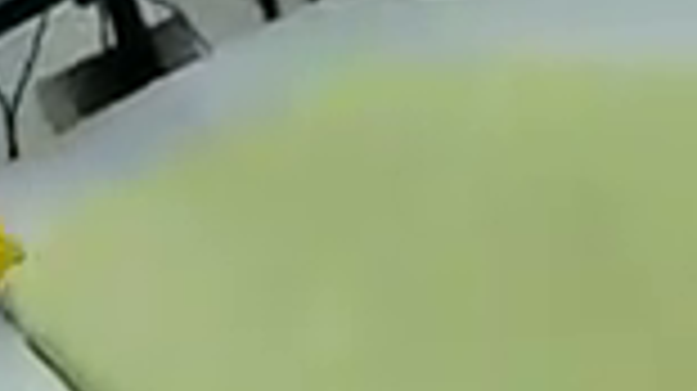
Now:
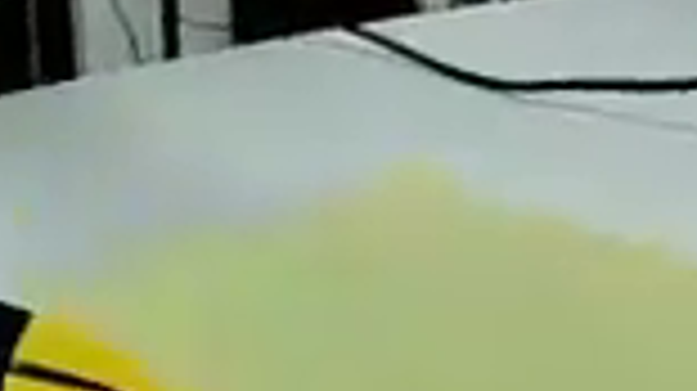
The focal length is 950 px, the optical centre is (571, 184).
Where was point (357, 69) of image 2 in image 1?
[351, 9]
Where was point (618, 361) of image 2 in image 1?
[454, 144]
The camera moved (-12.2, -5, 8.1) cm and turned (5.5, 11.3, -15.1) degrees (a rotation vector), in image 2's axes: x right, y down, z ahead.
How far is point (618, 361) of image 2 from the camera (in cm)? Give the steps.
In image 1: (454, 144)
Lens distortion: small
With the camera's turn undone = (454, 144) rotated by (-5.5, -11.3, 15.1) degrees = (262, 179)
Disparity in x = 262 - 618 = -356 px
Pixels from centre = 262 - 571 = -309 px
Depth = (focal length × move right - pixels from centre × move ahead) / disparity = (950 × (-12.2) - (-309) × 8.1) / (-356) = (-11590 - (-2502.9)) / (-356) = -9087.1 / (-356) = 25.5 cm
